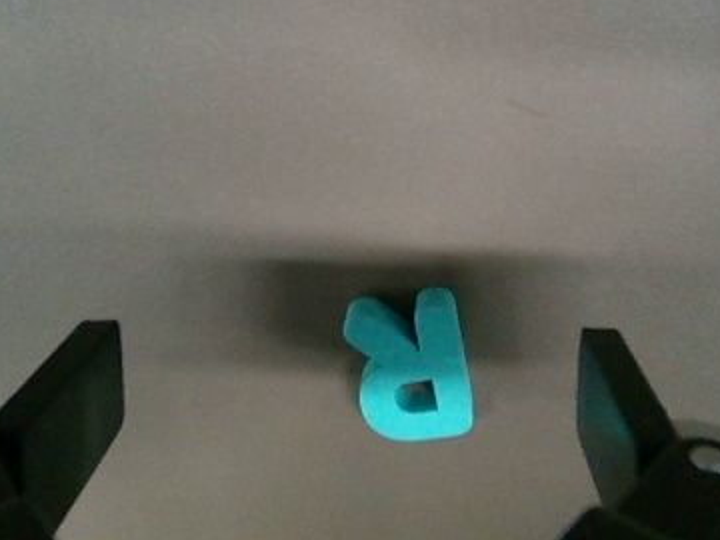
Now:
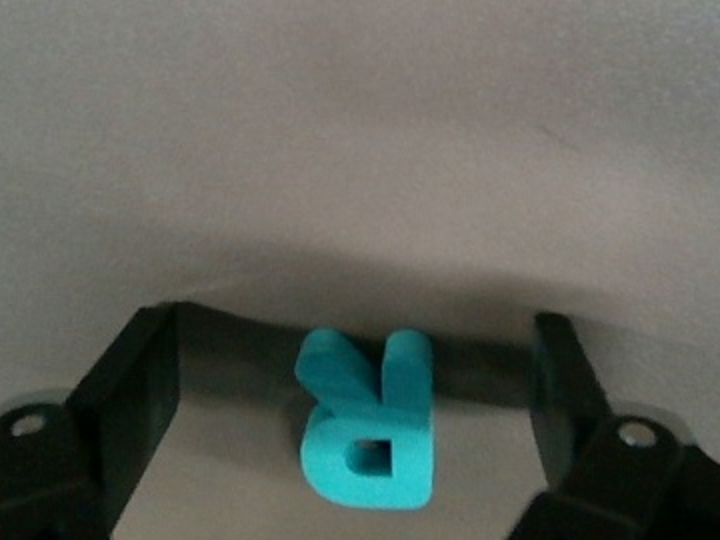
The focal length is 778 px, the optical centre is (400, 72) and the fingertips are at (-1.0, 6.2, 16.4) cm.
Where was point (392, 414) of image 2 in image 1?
[431, 359]
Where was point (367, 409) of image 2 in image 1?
[409, 357]
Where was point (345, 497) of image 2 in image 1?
[399, 432]
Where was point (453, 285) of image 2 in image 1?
[460, 243]
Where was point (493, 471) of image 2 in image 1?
[525, 398]
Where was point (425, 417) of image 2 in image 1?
[459, 358]
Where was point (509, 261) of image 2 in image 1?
[504, 216]
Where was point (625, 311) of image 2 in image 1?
[608, 242]
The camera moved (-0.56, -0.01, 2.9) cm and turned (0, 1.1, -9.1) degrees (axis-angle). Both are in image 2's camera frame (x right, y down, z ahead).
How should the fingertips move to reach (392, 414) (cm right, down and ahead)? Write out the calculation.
Match in image 1: (431, 359)
Lens distortion: small
With the camera's turn undone = (431, 359) rotated by (0, -1.1, 9.1) degrees = (370, 359)
Parallax in y = 359 - 414 = -55 px
Pixels from centre = 359 - 72 = 287 px
Depth = (focal length × move down - pixels from centre × move ahead) / parallax = (778 × (-0.01) - 287 × 2.9) / (-55) = (-7.78 - 832.3) / (-55) = -840.08 / (-55) = 15.3 cm
Right of the camera = (x - centre x) × depth / focal length = (392 - 400) × 15.3 / 778 = -0.2 cm
Down from the camera = (y - centre y) × depth / focal length = (414 - 72) × 15.3 / 778 = 6.7 cm
Offset = (right, down, depth) - fingertips = (-0.2, 6.7, 15.3) - (-1.0, 6.2, 16.4) = (0.8, 0.5, -1.1) cm
Between the fingers? yes
